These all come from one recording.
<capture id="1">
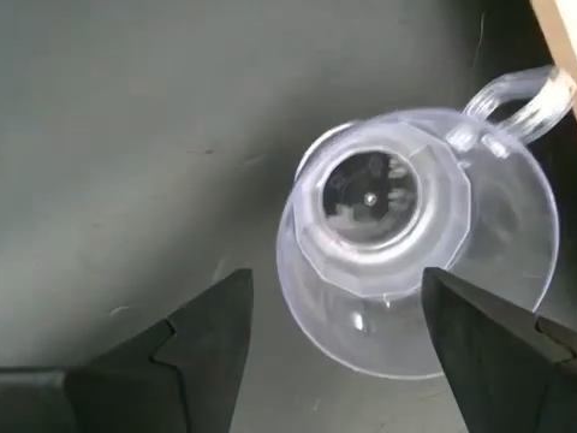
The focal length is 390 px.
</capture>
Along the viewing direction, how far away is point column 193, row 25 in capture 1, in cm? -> about 16.8 cm
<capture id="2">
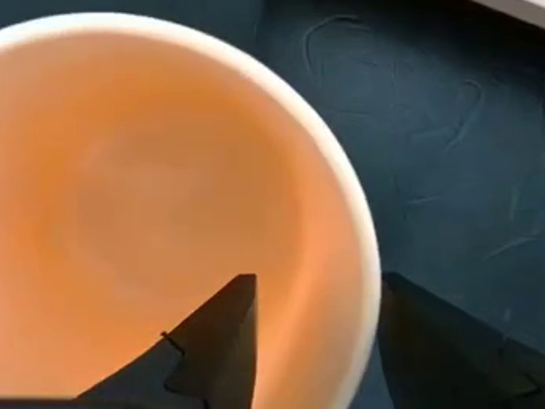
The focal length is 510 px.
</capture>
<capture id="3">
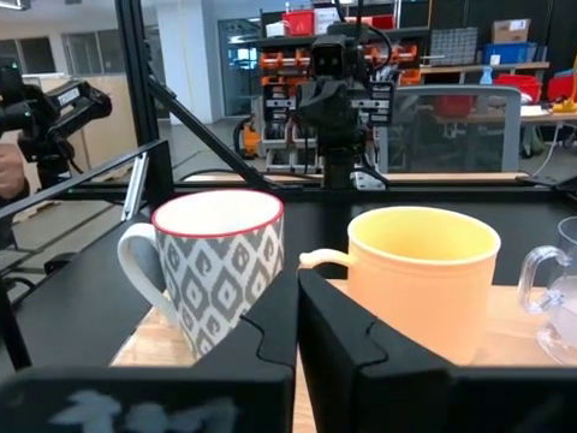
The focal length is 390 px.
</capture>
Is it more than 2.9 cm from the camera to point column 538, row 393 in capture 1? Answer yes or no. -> yes
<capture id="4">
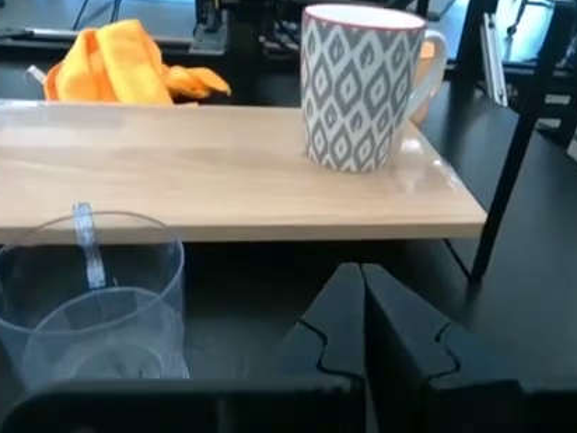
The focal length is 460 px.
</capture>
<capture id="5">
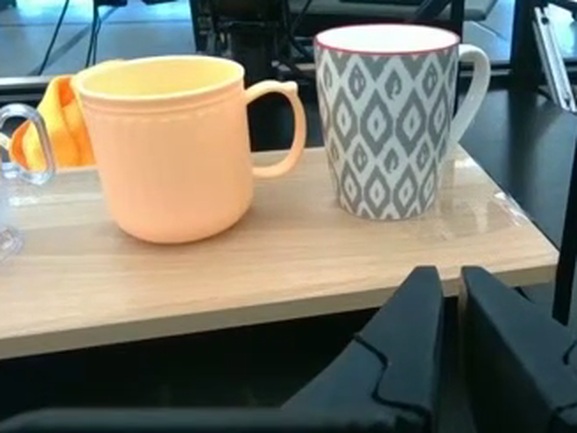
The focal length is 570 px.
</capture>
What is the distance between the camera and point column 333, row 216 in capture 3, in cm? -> about 63.3 cm
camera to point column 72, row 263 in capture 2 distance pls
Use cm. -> about 13.4 cm
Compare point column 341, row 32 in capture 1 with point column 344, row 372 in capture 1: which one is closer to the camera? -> point column 341, row 32 in capture 1
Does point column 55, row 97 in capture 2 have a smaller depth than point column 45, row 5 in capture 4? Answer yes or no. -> yes
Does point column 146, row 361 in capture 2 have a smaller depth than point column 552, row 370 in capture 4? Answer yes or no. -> yes
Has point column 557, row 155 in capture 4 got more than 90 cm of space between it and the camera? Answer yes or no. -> no
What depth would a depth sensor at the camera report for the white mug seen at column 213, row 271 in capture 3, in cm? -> about 21.9 cm
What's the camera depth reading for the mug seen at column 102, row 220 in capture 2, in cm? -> about 13.6 cm
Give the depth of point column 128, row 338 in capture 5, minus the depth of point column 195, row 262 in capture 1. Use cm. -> 9.5 cm
